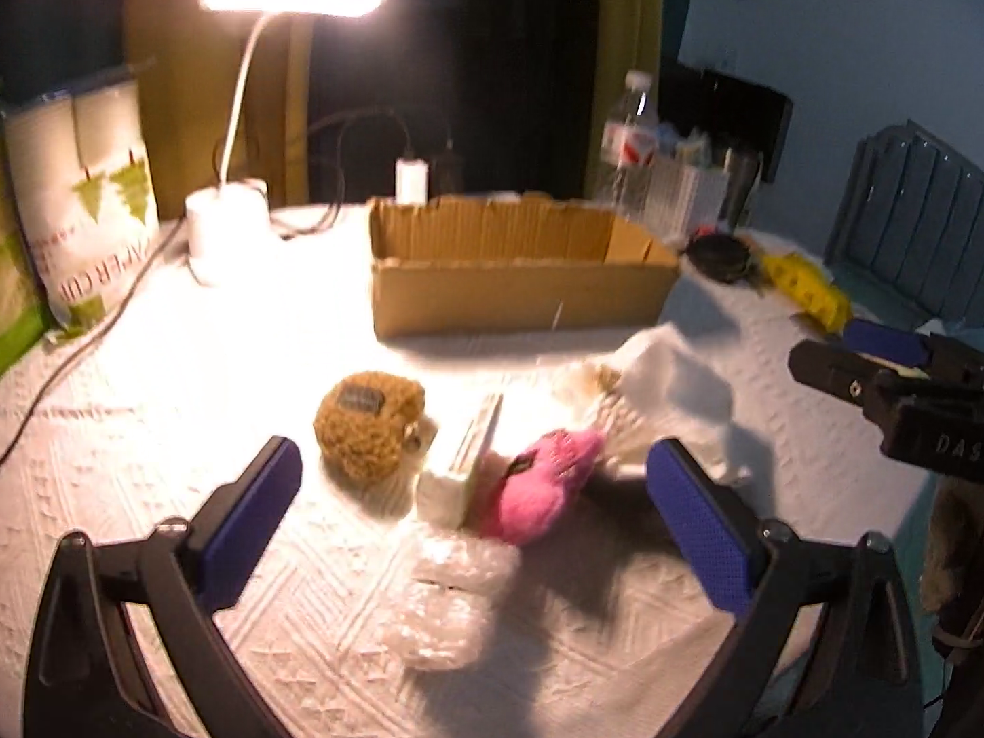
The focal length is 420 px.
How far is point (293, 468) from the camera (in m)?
0.10
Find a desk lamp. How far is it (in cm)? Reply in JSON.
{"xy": [230, 233], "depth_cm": 36.3}
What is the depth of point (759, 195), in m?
1.68
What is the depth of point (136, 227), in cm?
28.5
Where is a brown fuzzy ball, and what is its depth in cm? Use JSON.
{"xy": [362, 420], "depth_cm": 20.8}
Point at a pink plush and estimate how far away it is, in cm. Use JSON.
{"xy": [547, 475], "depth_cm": 17.9}
